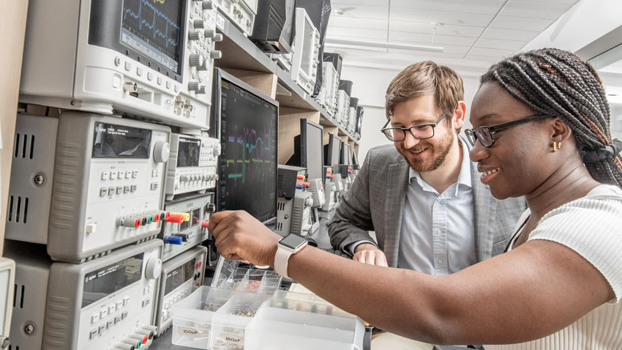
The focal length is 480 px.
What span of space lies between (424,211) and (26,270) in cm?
138

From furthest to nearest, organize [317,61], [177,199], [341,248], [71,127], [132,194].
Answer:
[317,61]
[341,248]
[177,199]
[132,194]
[71,127]

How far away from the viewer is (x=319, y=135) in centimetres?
304

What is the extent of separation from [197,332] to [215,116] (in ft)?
1.76

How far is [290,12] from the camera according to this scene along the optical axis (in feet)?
6.43

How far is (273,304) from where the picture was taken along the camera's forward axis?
1118 mm

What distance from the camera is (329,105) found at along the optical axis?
3.83 meters

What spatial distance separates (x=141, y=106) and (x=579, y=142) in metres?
0.82

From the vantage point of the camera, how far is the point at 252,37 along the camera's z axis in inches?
69.8

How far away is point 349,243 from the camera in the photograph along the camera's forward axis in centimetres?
179

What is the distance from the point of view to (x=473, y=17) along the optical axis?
6.08 metres

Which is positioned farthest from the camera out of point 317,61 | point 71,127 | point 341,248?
point 317,61

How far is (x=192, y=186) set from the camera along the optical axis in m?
1.07

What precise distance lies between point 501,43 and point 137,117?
733 cm

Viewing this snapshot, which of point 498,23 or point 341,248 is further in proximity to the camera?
point 498,23

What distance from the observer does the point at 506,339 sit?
68 centimetres

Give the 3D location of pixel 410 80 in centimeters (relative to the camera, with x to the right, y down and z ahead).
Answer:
(36, -34, 173)

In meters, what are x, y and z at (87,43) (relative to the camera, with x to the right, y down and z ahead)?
(-0.30, -0.18, 0.69)

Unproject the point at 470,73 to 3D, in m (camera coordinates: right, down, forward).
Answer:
(3.17, -2.00, 9.38)

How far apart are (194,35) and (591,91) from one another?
31.6 inches

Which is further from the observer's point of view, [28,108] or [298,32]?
[298,32]

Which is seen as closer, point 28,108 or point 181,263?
point 28,108

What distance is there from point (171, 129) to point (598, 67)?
5.95 m
